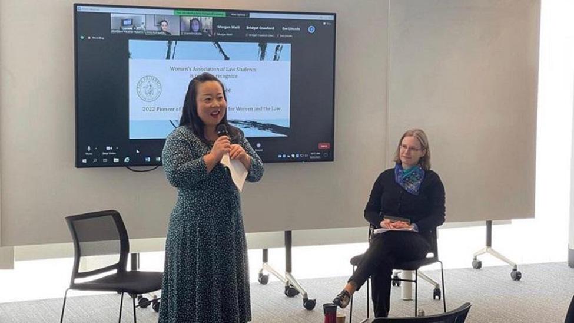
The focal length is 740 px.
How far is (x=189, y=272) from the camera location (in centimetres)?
340

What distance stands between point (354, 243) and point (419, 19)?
1.77 meters

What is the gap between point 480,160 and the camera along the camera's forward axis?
585 cm

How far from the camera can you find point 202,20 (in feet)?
16.0

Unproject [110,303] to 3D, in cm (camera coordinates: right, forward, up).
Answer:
(-120, 507, -97)

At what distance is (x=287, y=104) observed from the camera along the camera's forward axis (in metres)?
5.15

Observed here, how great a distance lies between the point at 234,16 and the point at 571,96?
318 cm

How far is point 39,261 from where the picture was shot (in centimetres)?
506

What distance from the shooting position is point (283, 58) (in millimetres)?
5109

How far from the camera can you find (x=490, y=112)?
5840 mm

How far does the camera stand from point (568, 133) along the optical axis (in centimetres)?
650

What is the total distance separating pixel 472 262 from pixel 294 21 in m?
2.58

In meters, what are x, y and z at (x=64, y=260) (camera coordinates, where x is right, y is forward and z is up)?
(-1.54, 5.15, -0.69)

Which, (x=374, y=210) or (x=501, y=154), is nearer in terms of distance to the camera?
(x=374, y=210)

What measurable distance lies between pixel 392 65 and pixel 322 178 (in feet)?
3.23

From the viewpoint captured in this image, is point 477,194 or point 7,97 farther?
point 477,194

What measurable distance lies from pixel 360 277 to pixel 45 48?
2406 millimetres

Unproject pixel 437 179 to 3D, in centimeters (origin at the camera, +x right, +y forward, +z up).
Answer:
(93, 461, -11)

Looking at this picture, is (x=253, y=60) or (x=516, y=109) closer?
(x=253, y=60)

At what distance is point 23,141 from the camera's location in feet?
15.3

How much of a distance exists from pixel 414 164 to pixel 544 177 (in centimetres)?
235
